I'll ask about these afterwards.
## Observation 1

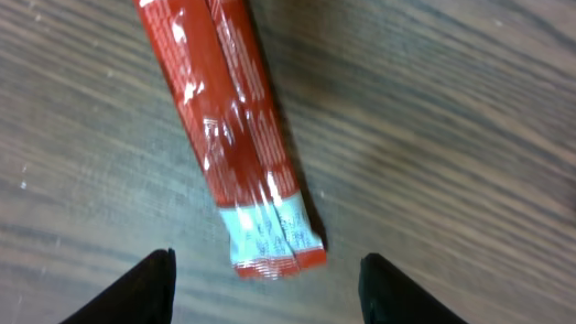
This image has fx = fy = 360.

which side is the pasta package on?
Left.
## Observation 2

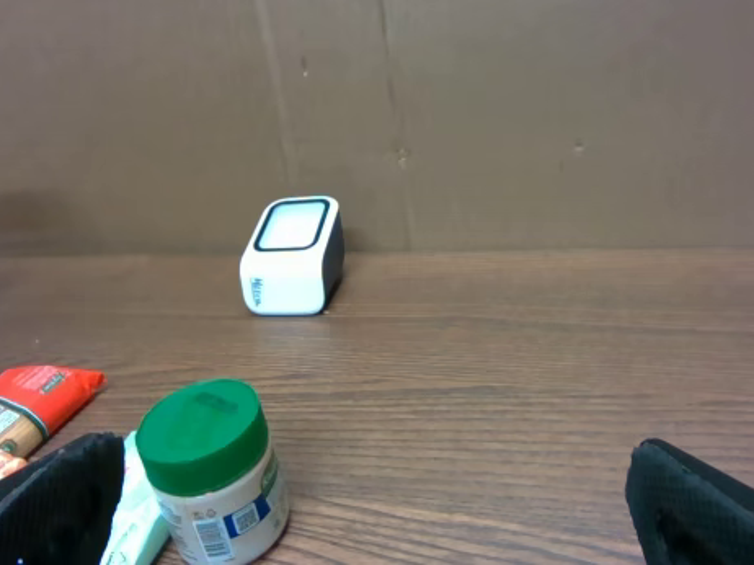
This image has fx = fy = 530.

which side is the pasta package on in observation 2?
Left.
